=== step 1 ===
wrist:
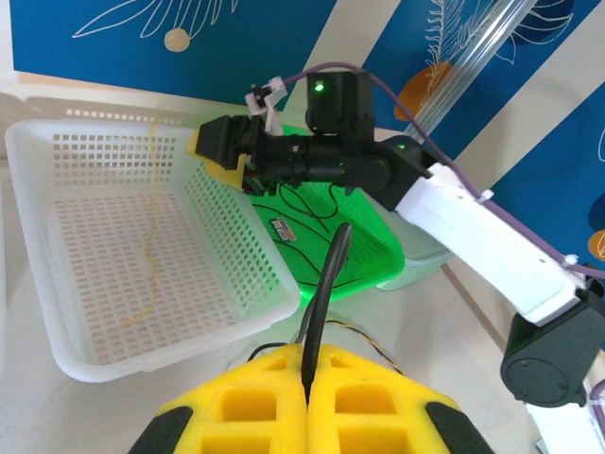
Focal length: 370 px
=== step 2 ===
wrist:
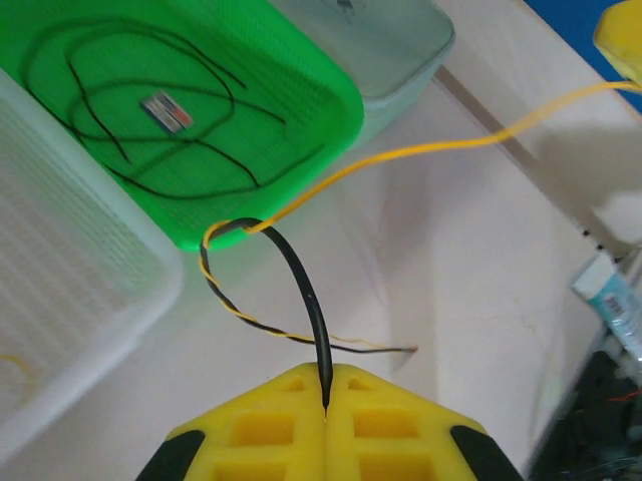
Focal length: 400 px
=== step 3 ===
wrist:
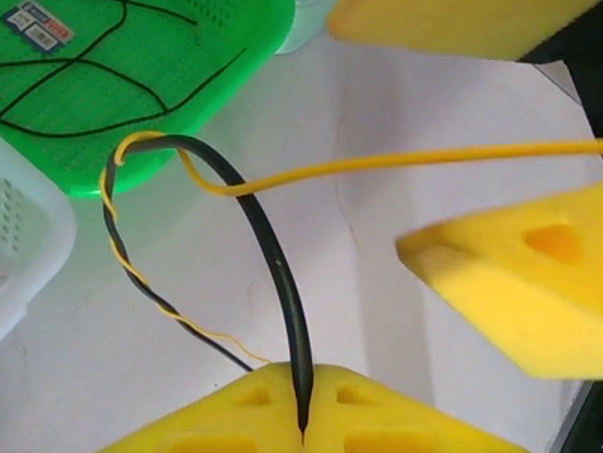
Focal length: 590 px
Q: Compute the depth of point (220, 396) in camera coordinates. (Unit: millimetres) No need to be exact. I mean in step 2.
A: It's 361 mm away.
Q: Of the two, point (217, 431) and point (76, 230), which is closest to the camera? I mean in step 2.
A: Point (217, 431) is closer.
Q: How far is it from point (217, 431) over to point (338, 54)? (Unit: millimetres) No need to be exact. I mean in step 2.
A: ~441 mm
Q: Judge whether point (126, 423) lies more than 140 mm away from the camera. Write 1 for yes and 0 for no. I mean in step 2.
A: 1
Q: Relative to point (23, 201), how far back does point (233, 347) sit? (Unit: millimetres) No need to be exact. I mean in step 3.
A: 92 mm more distance.
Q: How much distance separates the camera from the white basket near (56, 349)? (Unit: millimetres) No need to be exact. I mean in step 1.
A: 306 mm or so.
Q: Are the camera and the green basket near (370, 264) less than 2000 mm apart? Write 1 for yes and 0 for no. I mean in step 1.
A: 1
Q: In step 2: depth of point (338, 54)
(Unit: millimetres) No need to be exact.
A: Looks like 435 mm.
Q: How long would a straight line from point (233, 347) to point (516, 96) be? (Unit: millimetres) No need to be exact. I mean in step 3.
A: approx 399 mm
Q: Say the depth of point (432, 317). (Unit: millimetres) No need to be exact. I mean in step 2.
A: Point (432, 317) sits about 455 mm away.
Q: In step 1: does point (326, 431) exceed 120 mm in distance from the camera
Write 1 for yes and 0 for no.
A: 0
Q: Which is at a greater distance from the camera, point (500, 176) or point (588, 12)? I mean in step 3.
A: Point (500, 176) sits farther back.
